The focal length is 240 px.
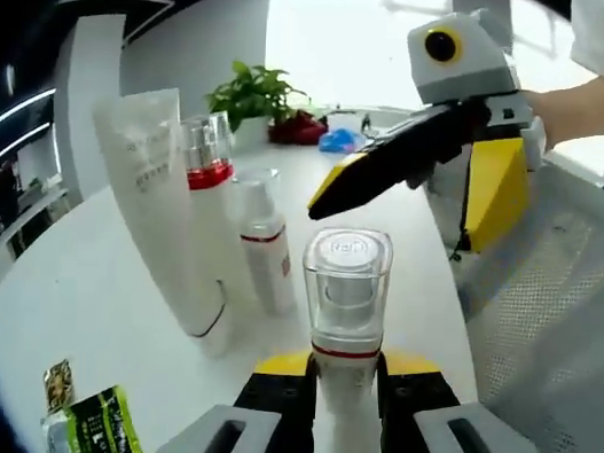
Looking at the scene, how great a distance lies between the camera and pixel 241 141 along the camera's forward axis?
34.75 inches

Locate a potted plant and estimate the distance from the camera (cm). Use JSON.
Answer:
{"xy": [252, 92], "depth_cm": 83.2}

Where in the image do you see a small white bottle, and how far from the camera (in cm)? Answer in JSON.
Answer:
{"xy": [266, 247], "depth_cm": 16.4}

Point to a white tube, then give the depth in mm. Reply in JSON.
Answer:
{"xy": [161, 207], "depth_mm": 113}

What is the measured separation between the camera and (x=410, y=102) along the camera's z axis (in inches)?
73.27

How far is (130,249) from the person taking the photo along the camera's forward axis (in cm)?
32.3

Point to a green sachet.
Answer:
[103, 442]

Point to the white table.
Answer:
[86,298]

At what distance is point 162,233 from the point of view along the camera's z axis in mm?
116

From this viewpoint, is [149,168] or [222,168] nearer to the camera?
[149,168]

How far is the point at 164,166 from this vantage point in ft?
0.368

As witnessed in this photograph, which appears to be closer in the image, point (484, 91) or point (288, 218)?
point (484, 91)

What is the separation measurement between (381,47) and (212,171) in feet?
7.576

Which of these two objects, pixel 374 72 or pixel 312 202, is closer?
pixel 312 202

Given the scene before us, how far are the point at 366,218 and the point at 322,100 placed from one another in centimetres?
205.5

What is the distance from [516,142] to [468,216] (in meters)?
0.051

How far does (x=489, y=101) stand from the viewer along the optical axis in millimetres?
103

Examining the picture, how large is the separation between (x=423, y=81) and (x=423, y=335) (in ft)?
0.663

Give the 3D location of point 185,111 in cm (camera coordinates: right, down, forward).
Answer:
(-136.6, -130.9, 231.6)

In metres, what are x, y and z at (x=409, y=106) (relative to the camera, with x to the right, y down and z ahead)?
(0.937, -1.135, 1.879)

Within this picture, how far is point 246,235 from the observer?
0.537ft

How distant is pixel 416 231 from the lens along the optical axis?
317 millimetres

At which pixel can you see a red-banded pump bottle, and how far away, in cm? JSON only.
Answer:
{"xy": [210, 162], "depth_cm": 15.2}
